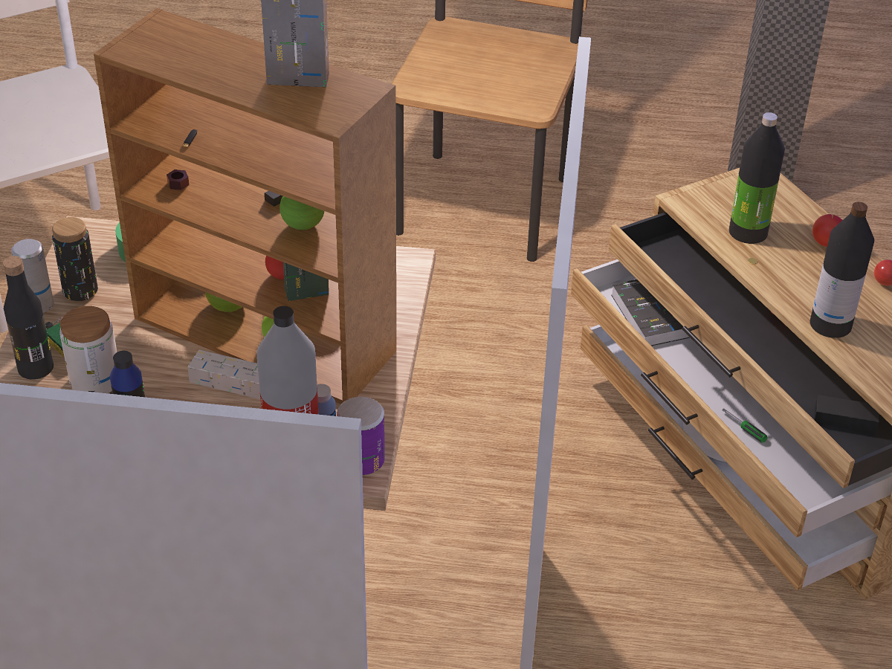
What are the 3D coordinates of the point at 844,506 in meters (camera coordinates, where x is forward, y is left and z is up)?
(3.088, -0.797, -0.345)

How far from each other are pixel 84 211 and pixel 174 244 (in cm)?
175.7

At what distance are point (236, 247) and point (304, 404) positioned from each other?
1.377ft

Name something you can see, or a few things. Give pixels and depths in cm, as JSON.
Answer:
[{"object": "bottle", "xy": [26, 323], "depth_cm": 251.6}, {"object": "nut", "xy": [178, 179], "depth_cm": 253.6}]

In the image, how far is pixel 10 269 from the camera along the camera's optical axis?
96.70 inches

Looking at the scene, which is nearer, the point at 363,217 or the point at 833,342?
the point at 363,217

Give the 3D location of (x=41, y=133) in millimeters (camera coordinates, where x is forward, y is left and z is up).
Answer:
(3787, 992, 494)

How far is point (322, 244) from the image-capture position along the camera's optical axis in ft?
8.017

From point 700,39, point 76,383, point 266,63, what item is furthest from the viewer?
point 700,39

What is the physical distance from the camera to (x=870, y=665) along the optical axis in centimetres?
320.9

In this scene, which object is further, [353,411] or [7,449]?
[353,411]

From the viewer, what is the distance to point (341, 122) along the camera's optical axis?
2.232m

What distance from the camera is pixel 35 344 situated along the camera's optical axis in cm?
255.0

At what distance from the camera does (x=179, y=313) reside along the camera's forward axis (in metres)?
2.714

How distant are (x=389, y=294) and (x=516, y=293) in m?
1.552

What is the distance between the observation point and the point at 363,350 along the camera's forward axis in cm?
253.7

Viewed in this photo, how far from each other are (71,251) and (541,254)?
178.6 cm

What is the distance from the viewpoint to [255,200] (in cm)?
252.6
